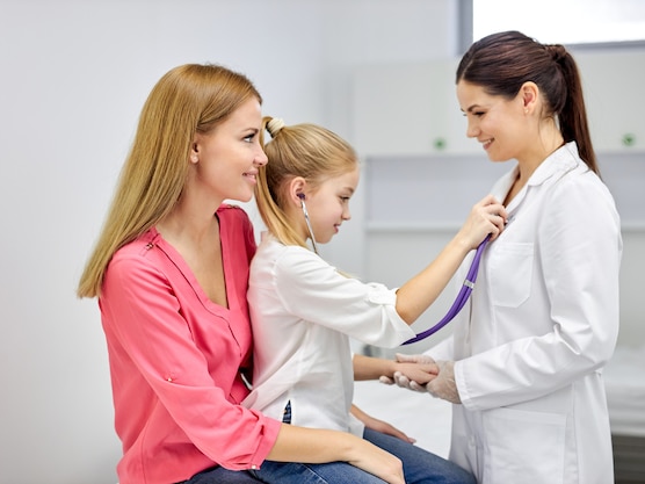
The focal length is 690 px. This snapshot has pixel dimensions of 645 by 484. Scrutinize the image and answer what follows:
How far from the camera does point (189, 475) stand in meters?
1.22

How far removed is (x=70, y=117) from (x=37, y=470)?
0.85 m

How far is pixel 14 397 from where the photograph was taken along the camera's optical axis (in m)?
1.54

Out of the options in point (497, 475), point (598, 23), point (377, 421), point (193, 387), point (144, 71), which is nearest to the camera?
point (193, 387)

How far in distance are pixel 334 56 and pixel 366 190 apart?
0.79 m

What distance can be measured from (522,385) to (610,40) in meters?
2.87

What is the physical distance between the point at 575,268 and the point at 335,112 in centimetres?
268

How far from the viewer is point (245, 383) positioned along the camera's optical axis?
139cm

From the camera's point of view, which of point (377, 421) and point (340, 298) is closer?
point (340, 298)

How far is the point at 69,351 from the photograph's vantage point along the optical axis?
5.69 ft

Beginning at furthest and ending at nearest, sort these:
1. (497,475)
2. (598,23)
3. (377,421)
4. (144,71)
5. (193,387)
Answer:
(598,23) > (144,71) > (377,421) > (497,475) > (193,387)

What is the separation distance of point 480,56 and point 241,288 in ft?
2.20

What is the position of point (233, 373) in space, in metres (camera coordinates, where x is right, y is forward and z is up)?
(-0.17, 1.31, -0.25)

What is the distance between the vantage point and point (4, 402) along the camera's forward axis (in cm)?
151

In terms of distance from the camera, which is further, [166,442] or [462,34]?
[462,34]

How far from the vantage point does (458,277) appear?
160 cm

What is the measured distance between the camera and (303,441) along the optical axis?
1.18 m

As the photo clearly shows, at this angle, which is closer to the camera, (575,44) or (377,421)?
(377,421)

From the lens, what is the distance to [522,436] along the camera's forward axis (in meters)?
1.32

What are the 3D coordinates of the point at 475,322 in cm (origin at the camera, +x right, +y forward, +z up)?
(32, 142, -17)

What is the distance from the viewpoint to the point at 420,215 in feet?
12.0

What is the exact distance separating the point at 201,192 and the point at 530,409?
76 cm

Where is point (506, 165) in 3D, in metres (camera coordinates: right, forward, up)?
(0.92, 3.45, 0.38)
